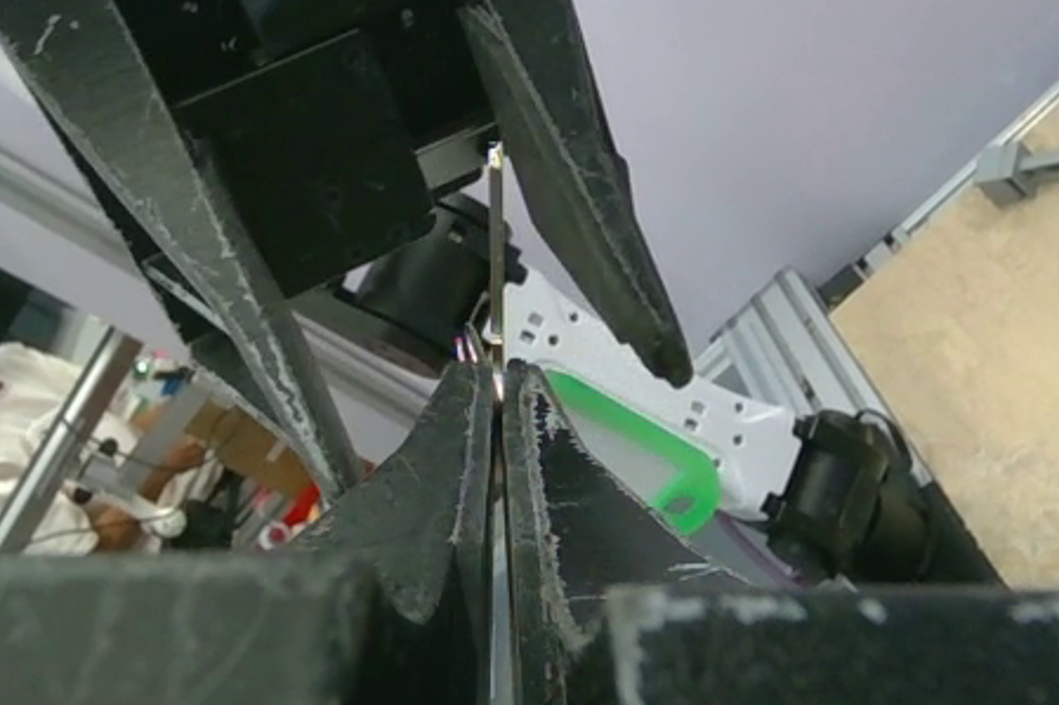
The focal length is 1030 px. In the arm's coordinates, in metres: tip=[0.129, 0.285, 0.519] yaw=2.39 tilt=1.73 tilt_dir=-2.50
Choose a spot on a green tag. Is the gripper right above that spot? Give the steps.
Green tag: at (652, 463)
Spot straight below the gripper: below the image
Gap right in the image ≈ -0.172 m
Gap up in the image ≈ 0.304 m
Image right, in the arm's axes = (cos(yaw), sin(yaw)) = (cos(2.39), sin(2.39)) = (-0.731, 0.683)
Image up, in the arm's axes = (-sin(yaw), cos(yaw)) = (-0.683, -0.731)
Move = gap right × image right + gap up × image up = -0.172 × (-0.731, 0.683) + 0.304 × (-0.683, -0.731) = (-0.082, -0.340) m
New position = tip + move = (0.129, 0.285) + (-0.082, -0.340) = (0.047, -0.055) m
Length of the move = √((-0.082)² + (-0.340)²) = 0.350 m
Lined up (within 0.02 m)? 0.350 ≥ 0.02, so no
